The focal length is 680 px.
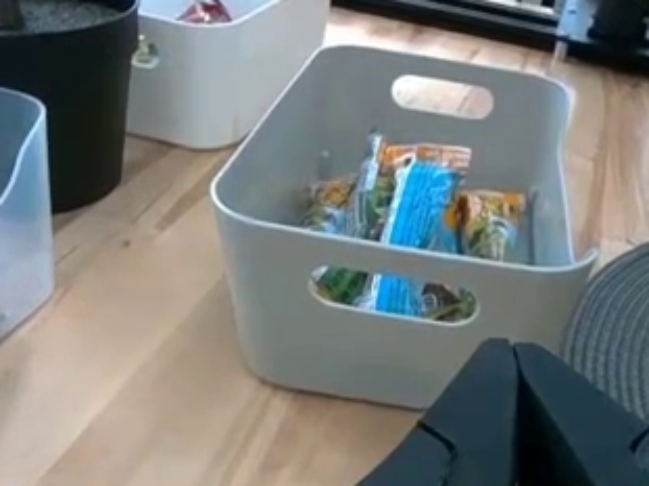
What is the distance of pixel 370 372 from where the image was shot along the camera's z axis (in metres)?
0.28

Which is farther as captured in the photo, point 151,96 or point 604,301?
point 151,96

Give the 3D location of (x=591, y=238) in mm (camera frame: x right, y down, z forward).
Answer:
(161, -3, 389)

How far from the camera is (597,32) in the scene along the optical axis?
664mm

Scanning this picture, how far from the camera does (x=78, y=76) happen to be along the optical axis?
1.152 ft

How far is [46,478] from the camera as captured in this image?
25.6 centimetres

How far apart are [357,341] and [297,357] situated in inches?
1.12

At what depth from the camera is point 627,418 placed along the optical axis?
71mm

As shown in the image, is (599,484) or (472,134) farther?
(472,134)

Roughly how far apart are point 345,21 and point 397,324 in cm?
53.7

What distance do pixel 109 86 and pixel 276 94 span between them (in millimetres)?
161

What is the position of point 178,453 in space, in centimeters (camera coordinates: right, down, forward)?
(-5.3, 7.9, 26.5)

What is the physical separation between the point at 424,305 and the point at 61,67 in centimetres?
20.2

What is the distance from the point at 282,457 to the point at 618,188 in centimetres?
31.1

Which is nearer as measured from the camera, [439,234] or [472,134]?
[439,234]

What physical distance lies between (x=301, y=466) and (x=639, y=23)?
1.945ft

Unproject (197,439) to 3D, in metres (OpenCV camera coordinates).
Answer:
(-0.047, 0.075, 0.271)

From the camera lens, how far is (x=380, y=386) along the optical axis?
279 mm

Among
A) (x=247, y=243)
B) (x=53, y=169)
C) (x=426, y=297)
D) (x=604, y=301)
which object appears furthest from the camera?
(x=53, y=169)

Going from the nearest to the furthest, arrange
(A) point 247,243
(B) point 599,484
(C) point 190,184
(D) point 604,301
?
(B) point 599,484
(A) point 247,243
(D) point 604,301
(C) point 190,184

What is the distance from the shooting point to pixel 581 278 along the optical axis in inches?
9.10

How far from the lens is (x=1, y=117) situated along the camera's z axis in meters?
0.33

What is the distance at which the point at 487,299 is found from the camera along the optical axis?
234 millimetres
